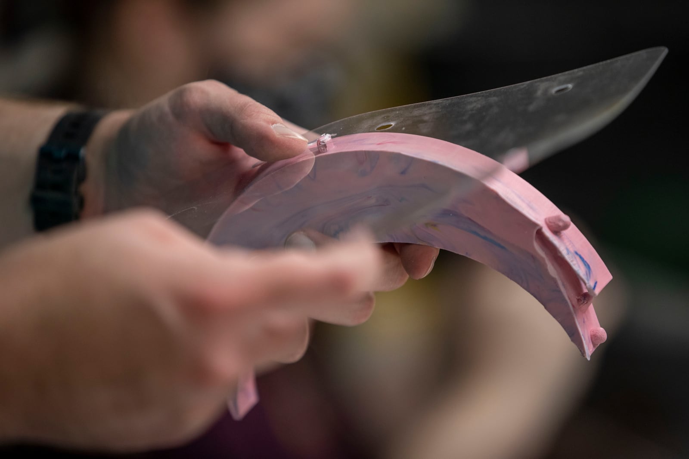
The black wristwatch measures 1.1in across.
